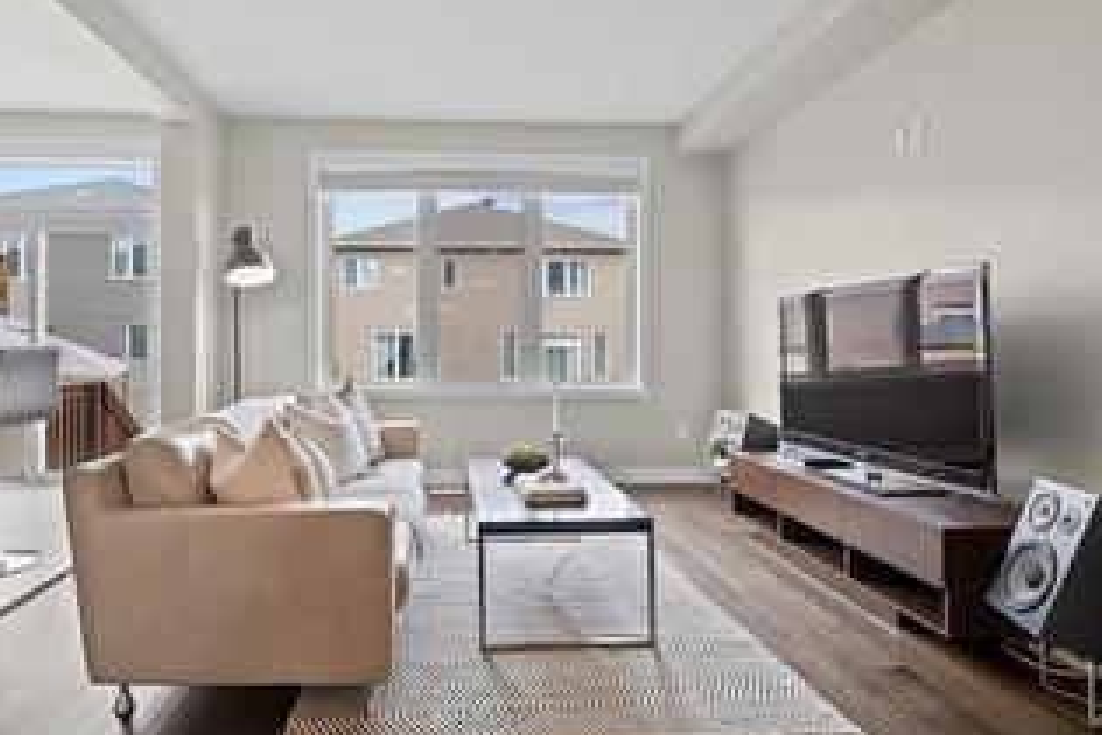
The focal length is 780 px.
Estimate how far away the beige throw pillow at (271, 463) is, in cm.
221.7
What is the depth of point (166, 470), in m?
2.166
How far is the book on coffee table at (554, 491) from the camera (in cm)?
292.7
